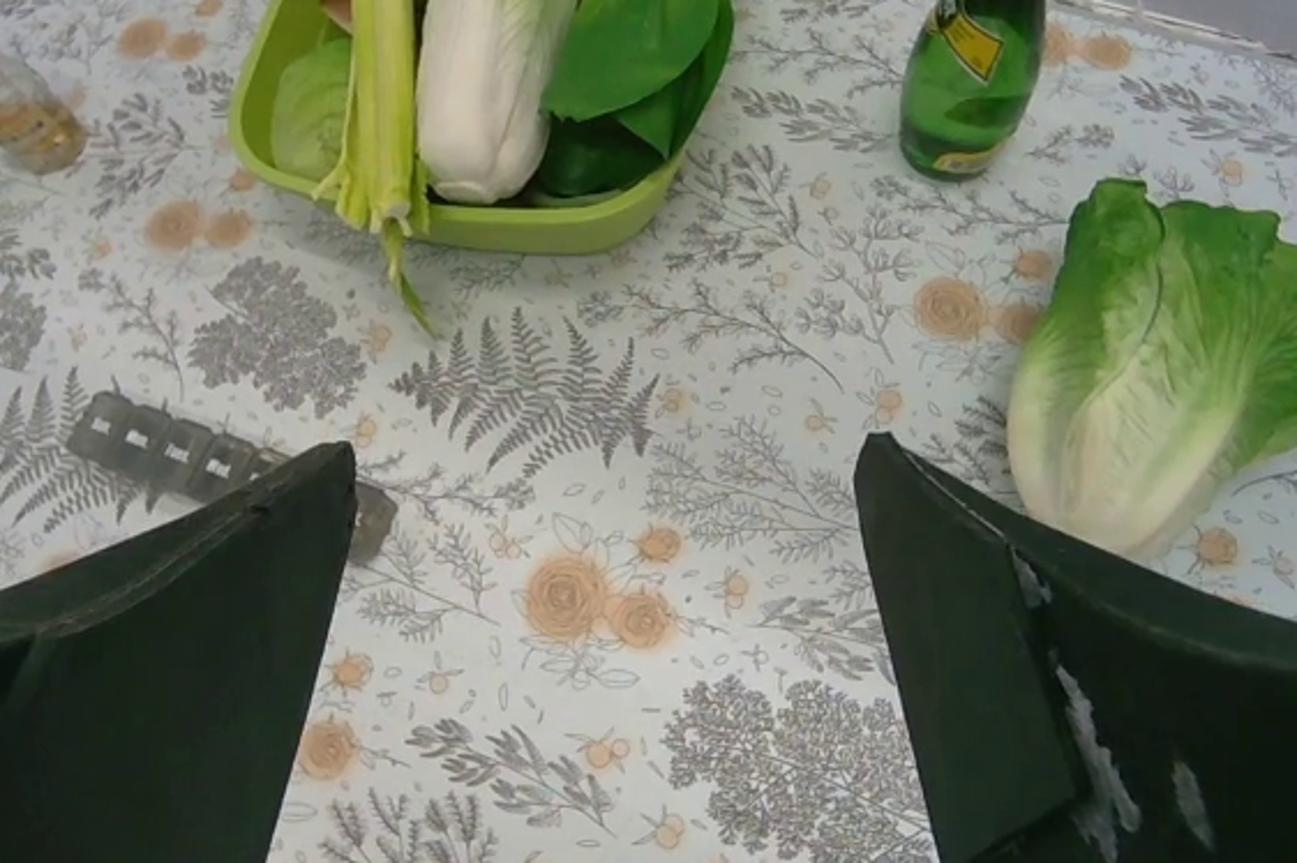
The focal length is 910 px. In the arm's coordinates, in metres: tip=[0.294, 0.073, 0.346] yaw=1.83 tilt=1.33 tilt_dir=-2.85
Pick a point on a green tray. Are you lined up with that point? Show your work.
Green tray: at (564, 231)
Where the gripper would land if lowered straight down: (698, 679)
Error right in the image ~ -0.062 m
Error up in the image ~ 0.221 m
Image right, in the arm's axes = (cos(yaw), sin(yaw)) = (cos(1.83), sin(1.83)) = (-0.256, 0.967)
Image up, in the arm's axes = (-sin(yaw), cos(yaw)) = (-0.967, -0.256)
Move = error right * image right + error up * image up = -0.062 * (-0.256, 0.967) + 0.221 * (-0.967, -0.256) = (-0.198, -0.117) m
Goal = tip + move = (0.294, 0.073) + (-0.198, -0.117) = (0.096, -0.044) m
Length of the move = sqrt((-0.198)**2 + (-0.117)**2) = 0.230 m
Lined up (within 0.02 m)? 0.230 >= 0.02, so no
